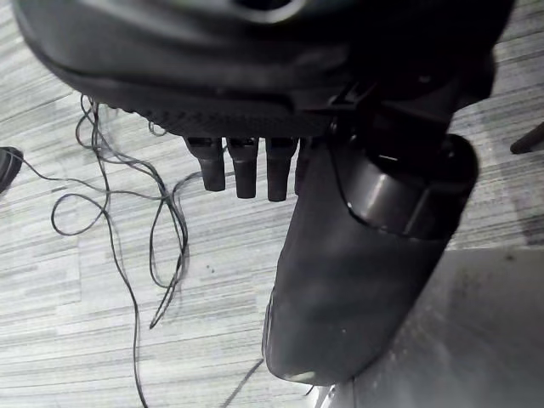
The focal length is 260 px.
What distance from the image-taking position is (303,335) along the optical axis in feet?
0.457

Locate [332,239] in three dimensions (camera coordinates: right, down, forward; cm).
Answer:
(2.0, 1.0, 10.3)

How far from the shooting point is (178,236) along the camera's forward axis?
66.4 cm

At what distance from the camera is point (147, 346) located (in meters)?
0.638

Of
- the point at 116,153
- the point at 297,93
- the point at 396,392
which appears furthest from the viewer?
the point at 116,153

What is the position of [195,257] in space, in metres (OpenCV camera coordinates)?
(-0.223, 0.110, 0.647)

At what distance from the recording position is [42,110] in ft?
2.728

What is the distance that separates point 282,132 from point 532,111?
28.15 inches

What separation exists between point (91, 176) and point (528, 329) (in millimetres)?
940

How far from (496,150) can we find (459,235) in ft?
0.647

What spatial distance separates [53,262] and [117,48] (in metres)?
0.948

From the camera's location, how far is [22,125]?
0.840m

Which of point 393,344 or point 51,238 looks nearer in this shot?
point 393,344

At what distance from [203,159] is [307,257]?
81 millimetres

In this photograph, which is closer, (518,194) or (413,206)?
(413,206)

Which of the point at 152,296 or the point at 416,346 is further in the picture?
the point at 152,296

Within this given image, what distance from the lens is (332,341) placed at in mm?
138

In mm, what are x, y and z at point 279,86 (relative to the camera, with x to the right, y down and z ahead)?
(-1, -26, 52)

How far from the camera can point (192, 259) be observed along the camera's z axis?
64.9 centimetres

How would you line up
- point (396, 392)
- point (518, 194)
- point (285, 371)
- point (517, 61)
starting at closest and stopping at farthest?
point (396, 392)
point (285, 371)
point (518, 194)
point (517, 61)

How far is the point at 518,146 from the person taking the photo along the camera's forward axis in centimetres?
51.0

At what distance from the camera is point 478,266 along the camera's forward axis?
144mm

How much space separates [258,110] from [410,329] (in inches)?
5.58
